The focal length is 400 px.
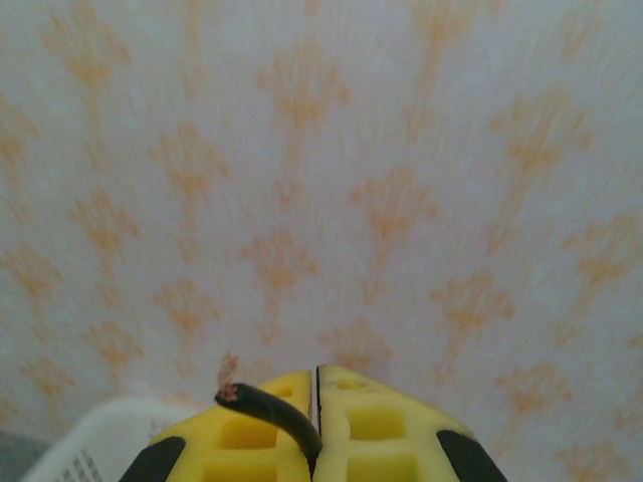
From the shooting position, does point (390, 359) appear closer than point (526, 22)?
No

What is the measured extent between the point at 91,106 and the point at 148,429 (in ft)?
0.948

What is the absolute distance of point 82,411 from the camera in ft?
1.326

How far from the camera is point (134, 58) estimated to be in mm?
248

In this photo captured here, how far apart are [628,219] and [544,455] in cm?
21.5

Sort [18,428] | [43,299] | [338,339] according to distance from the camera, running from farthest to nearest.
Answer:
[18,428]
[43,299]
[338,339]

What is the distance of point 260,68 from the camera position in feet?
0.786

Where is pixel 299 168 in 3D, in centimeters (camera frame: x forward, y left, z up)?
(26.2, 1.1, 4.9)

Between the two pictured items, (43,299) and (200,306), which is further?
(43,299)

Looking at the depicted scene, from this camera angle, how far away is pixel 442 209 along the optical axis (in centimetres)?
25.8

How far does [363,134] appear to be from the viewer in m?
0.246

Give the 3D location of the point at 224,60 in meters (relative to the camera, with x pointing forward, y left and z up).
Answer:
(0.241, 0.056, 0.111)

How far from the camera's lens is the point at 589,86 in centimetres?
21.6

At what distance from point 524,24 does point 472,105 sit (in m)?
0.047

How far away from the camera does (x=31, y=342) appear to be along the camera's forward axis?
0.374 metres

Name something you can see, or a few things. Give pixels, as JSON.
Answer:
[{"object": "black wire", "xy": [266, 412]}]

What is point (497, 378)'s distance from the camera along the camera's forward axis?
307 millimetres

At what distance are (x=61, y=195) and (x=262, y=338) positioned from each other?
192 mm
